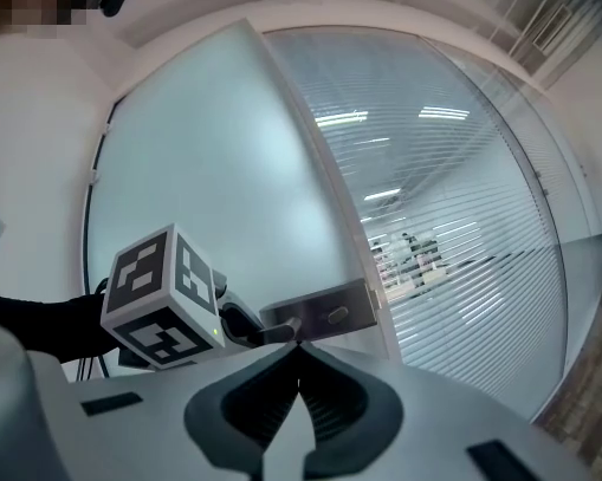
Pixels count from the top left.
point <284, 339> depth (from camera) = 0.202 meters
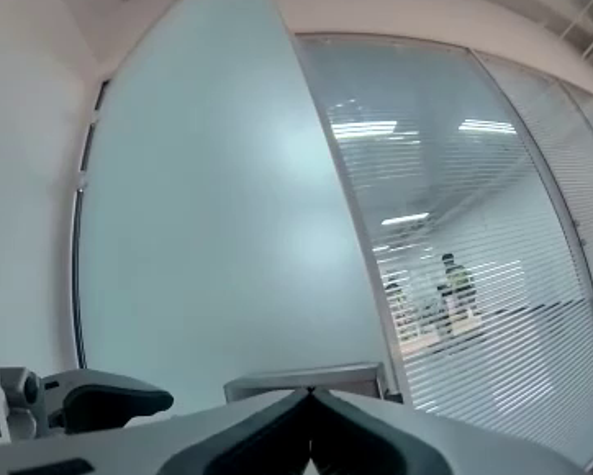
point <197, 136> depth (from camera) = 0.814 meters
